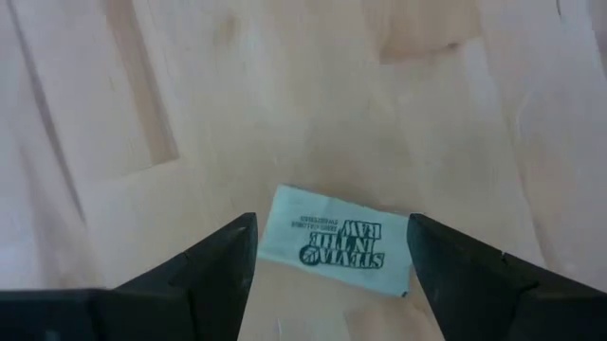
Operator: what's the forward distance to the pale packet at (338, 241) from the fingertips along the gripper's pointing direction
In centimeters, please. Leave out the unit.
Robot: 0.8
